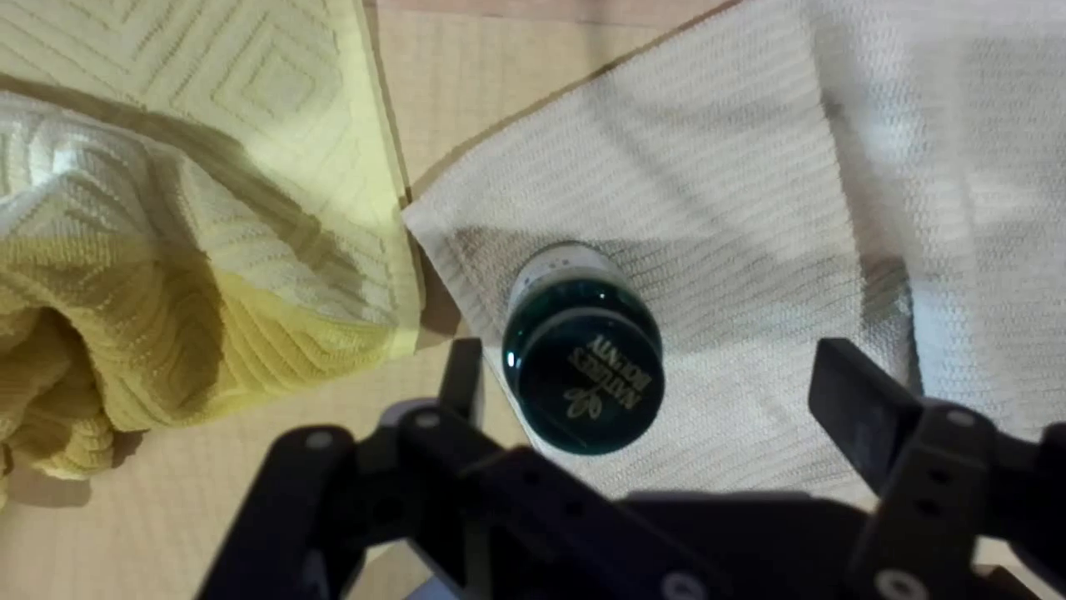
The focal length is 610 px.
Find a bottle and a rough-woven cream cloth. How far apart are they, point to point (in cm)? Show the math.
Bottle: pixel (583, 344), depth ≈ 15.8 cm
Rough-woven cream cloth: pixel (809, 159), depth ≈ 24.9 cm
Gap in the image plane ≈ 12.0 cm
Depth gap = 24.9 - 15.8 = 9.1 cm
Straight-line distance = √(gap in the image plane² + depth gap²) = √(12.0² + 9.1²) = 15.1 cm
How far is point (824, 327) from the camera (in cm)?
26.5
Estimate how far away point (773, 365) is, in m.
0.270
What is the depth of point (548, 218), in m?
0.254
